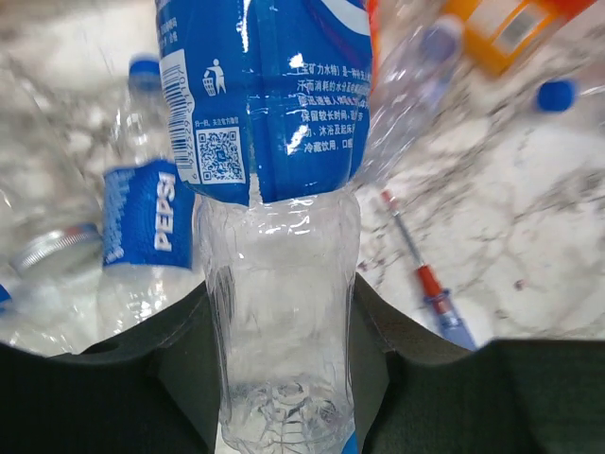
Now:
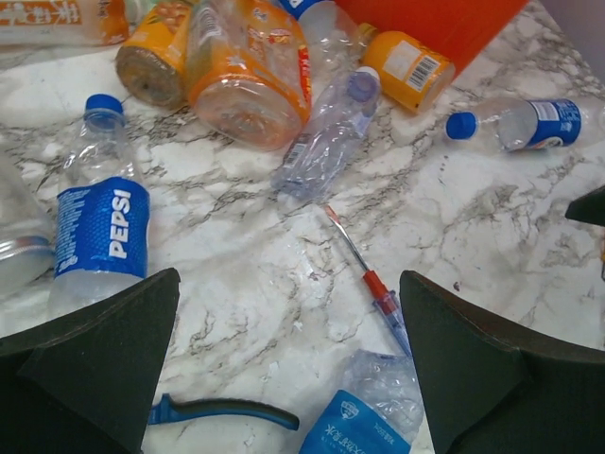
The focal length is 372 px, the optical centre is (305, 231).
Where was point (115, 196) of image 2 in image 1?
[160, 181]
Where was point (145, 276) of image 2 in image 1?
[191, 269]
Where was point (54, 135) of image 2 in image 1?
[98, 98]
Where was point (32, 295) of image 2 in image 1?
[84, 272]
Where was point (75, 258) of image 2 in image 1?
[121, 251]
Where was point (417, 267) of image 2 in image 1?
[477, 262]
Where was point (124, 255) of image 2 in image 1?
[169, 248]
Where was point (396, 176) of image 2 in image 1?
[466, 154]
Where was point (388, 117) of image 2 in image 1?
[467, 79]
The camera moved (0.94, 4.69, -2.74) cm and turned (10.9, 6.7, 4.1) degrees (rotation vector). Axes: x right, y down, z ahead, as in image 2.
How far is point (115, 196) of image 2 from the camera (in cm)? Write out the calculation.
Match in image 1: (160, 181)
Lens distortion: small
Corrected for the turn = (160, 181) rotated by (-10.9, -6.7, -4.1) degrees = (107, 264)
Disparity in y = 264 - 196 = 68 px
Pixels from centre = 264 - 231 = 33 px
Depth = (focal length * move down - pixels from centre * move ahead) / disparity = (372 * 4.69 - 33 * (-2.74)) / 68 = (1744.68 - (-90.42)) / 68 = 1835.1 / 68 = 27.0 cm
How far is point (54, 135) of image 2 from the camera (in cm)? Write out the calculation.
Match in image 1: (98, 98)
Lens distortion: small
Corrected for the turn = (98, 98) rotated by (-10.9, -6.7, -4.1) degrees = (41, 184)
Disparity in y = 184 - 135 = 49 px
Pixels from centre = 184 - 231 = -47 px
Depth = (focal length * move down - pixels from centre * move ahead) / disparity = (372 * 4.69 - (-47) * (-2.74)) / 49 = (1744.68 - 128.78) / 49 = 1615.9 / 49 = 33.0 cm
